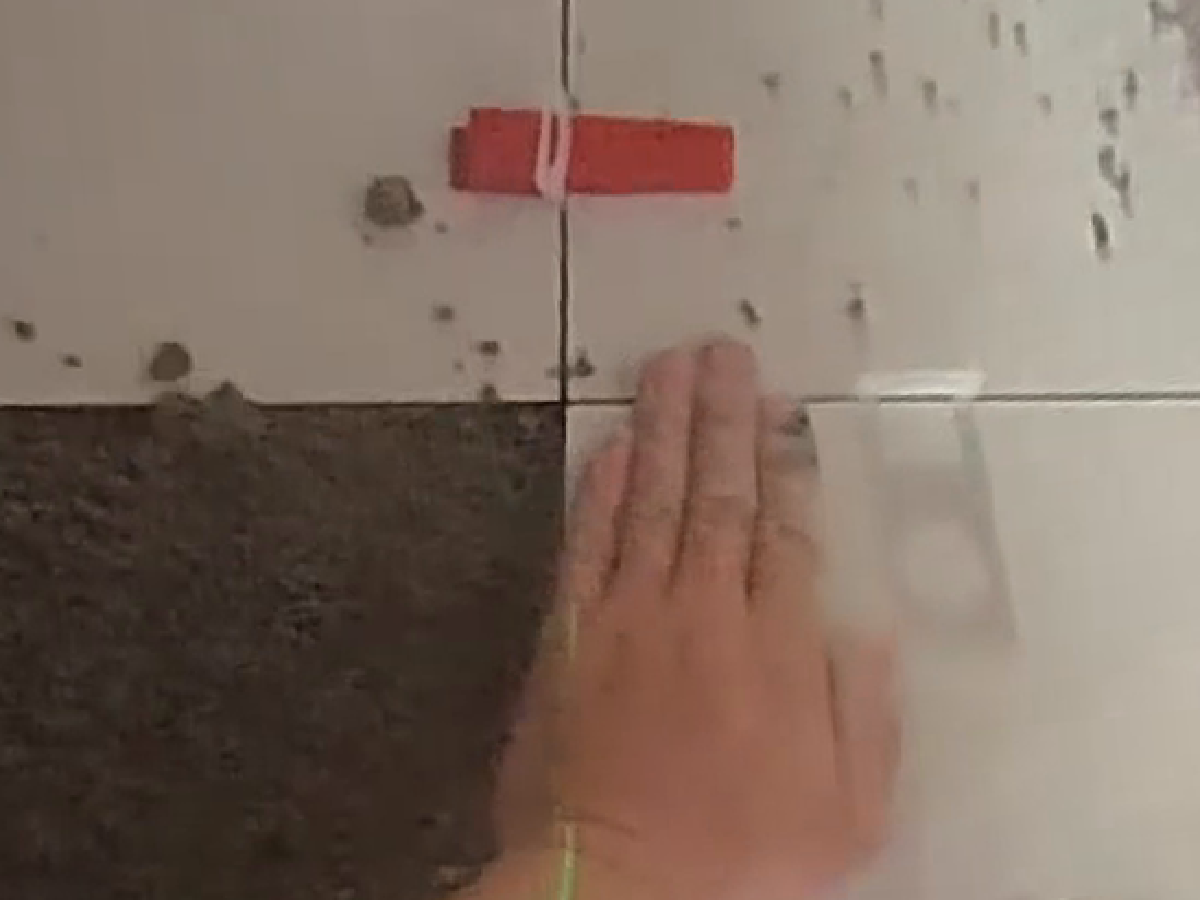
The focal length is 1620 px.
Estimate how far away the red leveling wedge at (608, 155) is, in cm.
49.9
